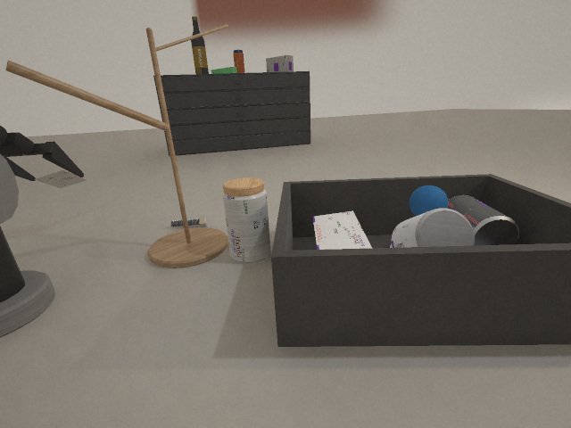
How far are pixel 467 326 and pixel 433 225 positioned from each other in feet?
0.40

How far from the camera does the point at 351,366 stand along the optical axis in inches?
12.12

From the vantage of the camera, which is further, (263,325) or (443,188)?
(443,188)

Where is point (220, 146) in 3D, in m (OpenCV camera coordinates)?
(-0.401, -0.417, 1.786)

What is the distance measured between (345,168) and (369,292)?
95.7 cm

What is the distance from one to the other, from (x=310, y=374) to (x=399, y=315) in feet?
0.38

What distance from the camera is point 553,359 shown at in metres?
0.30

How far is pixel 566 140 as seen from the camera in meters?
1.58

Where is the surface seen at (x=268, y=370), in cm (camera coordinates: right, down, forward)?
(-1.8, 16.8, 30.9)

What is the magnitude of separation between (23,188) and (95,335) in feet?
3.74

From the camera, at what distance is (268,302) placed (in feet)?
1.36

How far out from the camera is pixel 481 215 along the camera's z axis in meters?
0.45

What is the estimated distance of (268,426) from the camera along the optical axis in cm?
25.5

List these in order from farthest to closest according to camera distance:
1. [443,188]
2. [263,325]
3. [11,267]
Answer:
[443,188]
[11,267]
[263,325]

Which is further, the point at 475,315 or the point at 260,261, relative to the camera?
the point at 260,261

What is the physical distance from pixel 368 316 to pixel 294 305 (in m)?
0.08

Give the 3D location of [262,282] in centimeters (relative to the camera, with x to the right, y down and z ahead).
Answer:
(-3.6, 11.0, 46.2)

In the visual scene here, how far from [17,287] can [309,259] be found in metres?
0.42

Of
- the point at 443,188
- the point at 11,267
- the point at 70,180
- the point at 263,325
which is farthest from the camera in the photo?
the point at 70,180

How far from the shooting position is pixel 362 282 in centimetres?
30.2

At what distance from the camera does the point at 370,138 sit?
205.5 centimetres

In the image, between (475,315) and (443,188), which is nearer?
(475,315)

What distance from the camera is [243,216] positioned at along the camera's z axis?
1.580ft
